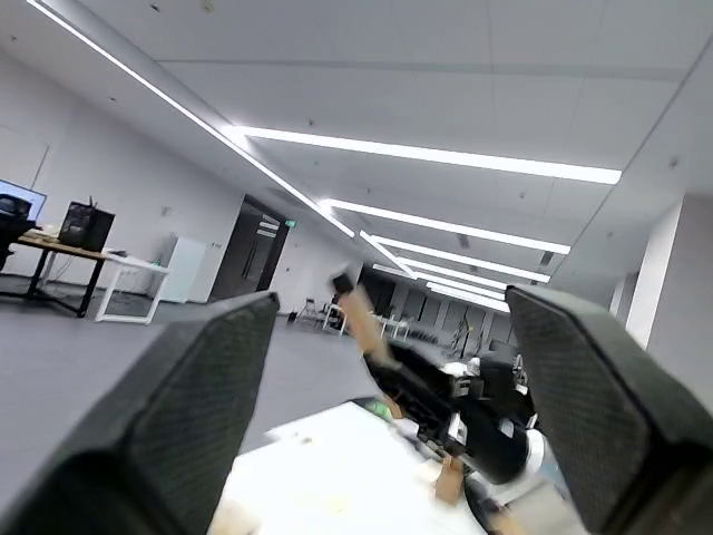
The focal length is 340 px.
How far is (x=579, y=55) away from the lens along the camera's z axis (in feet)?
6.031

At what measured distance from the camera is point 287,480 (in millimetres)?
577

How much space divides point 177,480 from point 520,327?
0.295 feet

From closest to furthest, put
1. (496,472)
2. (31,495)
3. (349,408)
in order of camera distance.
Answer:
(31,495), (496,472), (349,408)

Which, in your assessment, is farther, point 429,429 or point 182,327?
point 429,429

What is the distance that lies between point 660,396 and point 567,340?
0.060 ft

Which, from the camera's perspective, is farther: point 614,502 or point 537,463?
point 537,463

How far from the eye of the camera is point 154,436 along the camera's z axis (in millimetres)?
64

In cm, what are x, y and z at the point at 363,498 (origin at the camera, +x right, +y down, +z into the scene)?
(-1.3, 37.5, 59.2)

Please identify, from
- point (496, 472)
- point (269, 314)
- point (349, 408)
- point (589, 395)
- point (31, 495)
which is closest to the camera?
point (31, 495)

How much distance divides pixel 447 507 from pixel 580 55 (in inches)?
90.34

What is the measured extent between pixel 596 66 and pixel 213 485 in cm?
254.1

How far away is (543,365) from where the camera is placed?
86 mm

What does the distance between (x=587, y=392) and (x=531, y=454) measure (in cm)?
26.1

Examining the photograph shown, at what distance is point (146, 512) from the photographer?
0.208 ft

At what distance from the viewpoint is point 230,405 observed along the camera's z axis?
0.084m

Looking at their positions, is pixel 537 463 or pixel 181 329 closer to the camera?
pixel 181 329

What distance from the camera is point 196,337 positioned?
74 millimetres

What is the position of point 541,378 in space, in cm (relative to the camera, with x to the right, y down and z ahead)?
(4.4, 2.4, 8.7)

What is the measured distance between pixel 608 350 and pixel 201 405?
8.6 centimetres

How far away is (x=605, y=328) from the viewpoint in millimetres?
71

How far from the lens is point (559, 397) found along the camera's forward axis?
8.0cm

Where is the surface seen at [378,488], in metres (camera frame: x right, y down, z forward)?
(0.013, 0.380, 0.630)
